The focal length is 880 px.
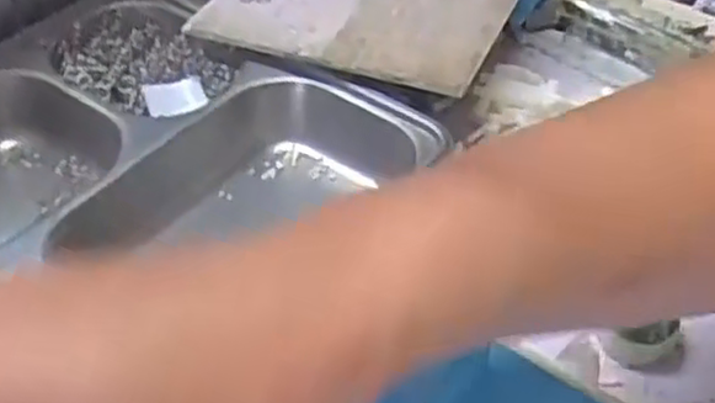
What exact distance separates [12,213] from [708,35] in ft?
1.288

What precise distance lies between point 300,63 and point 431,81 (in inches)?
2.69

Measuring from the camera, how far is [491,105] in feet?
1.473

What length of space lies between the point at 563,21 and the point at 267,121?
0.688 feet

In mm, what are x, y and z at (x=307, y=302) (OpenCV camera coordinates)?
(-11, 22, 190)

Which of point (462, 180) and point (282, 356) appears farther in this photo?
point (462, 180)

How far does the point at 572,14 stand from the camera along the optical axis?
1.744ft

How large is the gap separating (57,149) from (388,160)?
161mm

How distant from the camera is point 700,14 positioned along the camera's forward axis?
0.520 meters

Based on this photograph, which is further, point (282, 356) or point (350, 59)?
point (350, 59)

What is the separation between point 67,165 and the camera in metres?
0.427

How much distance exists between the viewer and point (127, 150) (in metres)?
0.400

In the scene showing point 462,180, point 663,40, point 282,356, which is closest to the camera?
point 282,356

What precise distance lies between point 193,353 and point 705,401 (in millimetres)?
255

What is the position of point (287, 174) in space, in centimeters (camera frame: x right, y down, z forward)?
(-3.5, -1.3, 43.6)

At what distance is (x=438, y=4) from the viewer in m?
0.452

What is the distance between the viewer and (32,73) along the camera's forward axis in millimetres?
434

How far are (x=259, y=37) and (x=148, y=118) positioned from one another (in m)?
0.069

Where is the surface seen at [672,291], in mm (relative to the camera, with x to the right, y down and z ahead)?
(83, 24, 228)

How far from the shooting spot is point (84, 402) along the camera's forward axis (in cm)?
16.7

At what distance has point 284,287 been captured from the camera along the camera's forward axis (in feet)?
0.634

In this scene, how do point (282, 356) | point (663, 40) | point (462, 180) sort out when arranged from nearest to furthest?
point (282, 356)
point (462, 180)
point (663, 40)

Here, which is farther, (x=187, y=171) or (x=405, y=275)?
(x=187, y=171)
